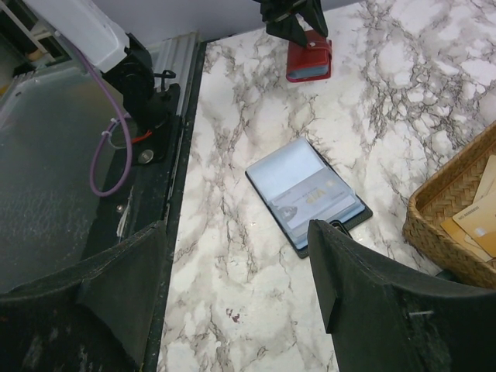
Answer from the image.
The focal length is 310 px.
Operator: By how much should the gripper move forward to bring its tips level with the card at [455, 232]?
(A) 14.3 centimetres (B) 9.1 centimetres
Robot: (B) 9.1 centimetres
